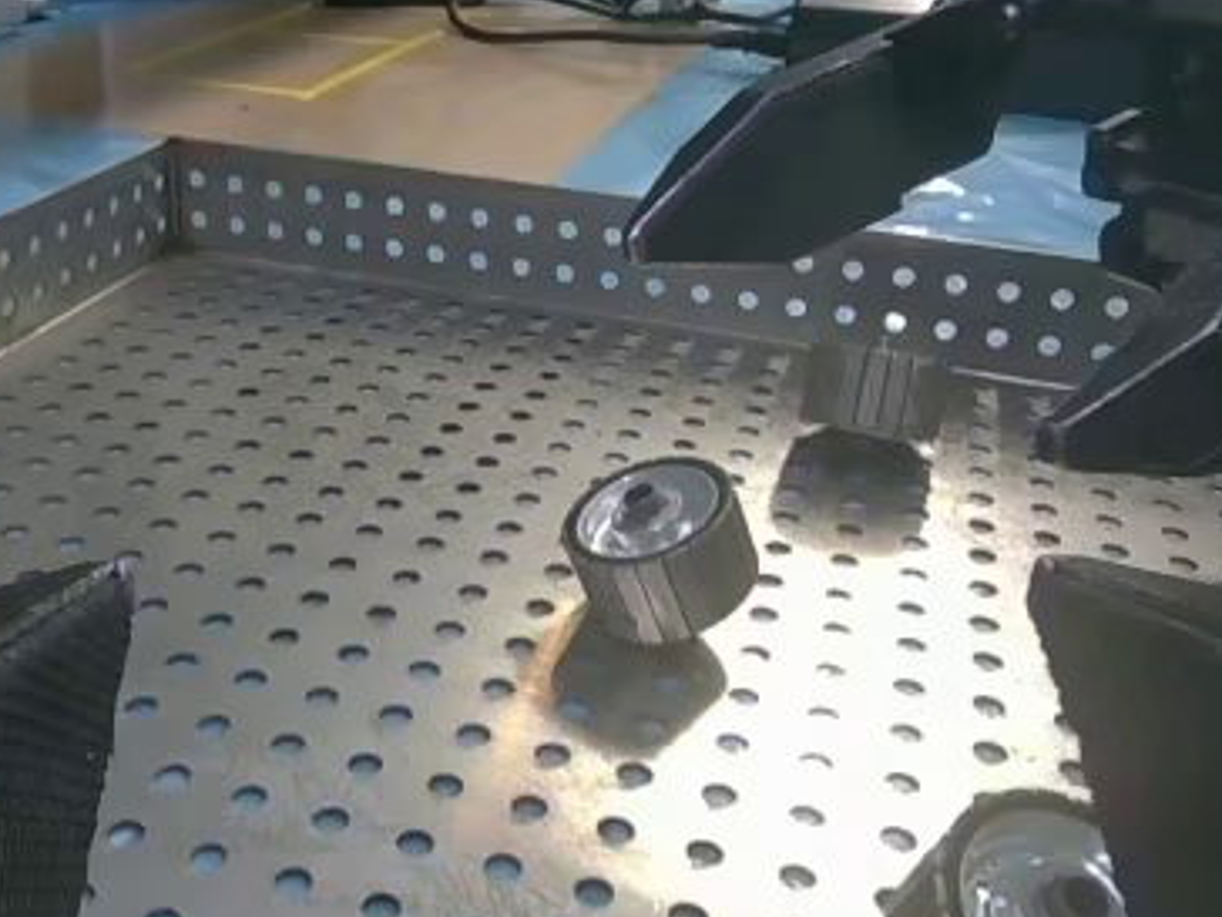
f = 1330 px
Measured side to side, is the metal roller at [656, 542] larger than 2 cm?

Yes

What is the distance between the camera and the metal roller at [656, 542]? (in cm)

It's 26.0 cm away.

